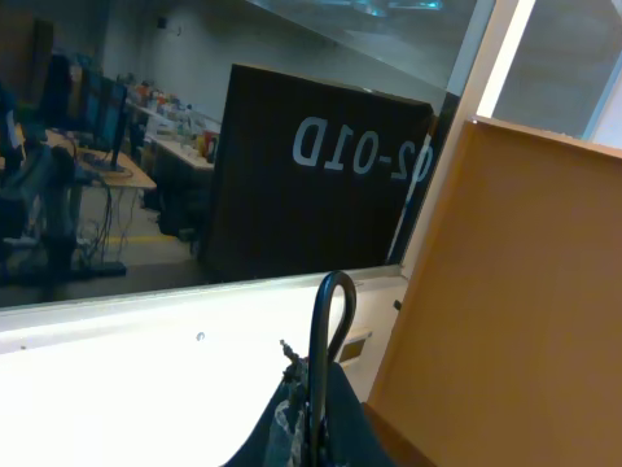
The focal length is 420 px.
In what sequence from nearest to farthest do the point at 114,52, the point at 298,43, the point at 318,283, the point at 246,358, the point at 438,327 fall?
the point at 114,52, the point at 298,43, the point at 246,358, the point at 318,283, the point at 438,327

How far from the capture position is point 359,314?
964 mm

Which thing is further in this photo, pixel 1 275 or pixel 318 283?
pixel 318 283

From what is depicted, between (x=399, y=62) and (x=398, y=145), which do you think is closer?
(x=399, y=62)

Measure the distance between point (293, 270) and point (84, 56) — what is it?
504 mm

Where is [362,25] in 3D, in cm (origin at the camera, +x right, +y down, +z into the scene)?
(8.6, -34.8, 70.0)

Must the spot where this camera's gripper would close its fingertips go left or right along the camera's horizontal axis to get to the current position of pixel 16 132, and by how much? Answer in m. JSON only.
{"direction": "left", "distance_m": 0.320}

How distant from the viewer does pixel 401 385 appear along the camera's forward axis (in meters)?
1.106

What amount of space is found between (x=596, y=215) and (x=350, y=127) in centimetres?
48.3

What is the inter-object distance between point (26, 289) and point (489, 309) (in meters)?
0.850

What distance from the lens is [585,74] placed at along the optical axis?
1519mm

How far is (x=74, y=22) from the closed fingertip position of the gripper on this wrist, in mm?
508

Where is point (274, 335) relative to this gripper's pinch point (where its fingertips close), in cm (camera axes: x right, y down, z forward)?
(-7.1, 15.9, 70.5)

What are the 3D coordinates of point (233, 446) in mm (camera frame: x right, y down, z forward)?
(-158, 437, 863)

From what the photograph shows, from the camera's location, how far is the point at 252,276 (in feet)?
2.531

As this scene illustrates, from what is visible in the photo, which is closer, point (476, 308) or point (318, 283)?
point (318, 283)

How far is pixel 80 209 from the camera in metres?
0.534

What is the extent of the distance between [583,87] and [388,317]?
48.86 inches

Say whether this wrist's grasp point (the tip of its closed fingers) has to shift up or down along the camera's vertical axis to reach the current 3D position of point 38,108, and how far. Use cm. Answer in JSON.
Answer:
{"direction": "up", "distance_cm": 17.0}

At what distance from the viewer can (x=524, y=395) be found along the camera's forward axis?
0.870 metres

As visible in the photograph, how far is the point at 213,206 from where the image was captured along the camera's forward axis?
65.6cm

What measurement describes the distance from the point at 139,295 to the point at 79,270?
95mm

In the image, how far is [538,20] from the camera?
1.132 meters

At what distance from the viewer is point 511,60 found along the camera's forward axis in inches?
36.36

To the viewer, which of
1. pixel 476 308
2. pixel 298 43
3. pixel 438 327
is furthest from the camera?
pixel 438 327

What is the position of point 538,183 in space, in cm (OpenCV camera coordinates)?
(45.7, -10.0, 82.9)

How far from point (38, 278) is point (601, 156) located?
91.0cm
